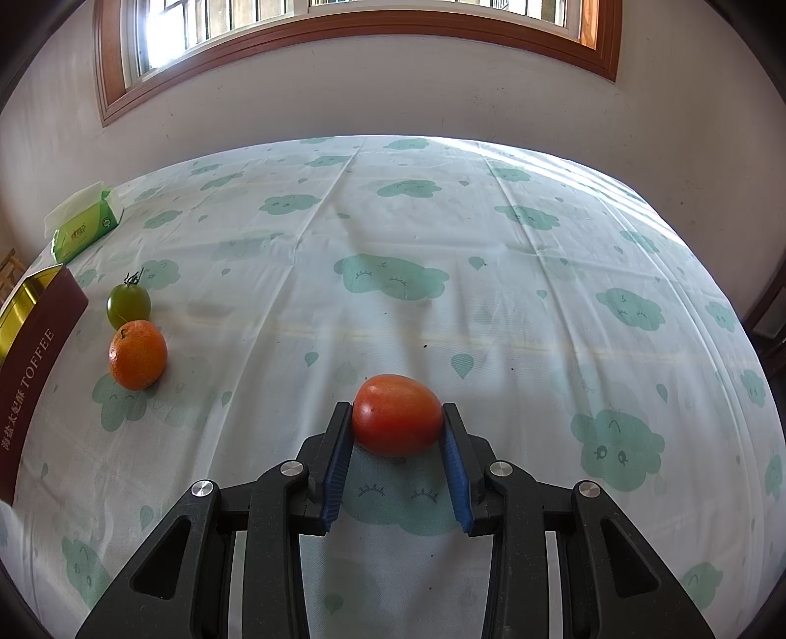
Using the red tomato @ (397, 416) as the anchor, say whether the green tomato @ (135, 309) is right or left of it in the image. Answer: left
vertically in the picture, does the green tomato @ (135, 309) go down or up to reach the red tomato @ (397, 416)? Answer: down
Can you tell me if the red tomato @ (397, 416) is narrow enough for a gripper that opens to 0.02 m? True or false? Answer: false
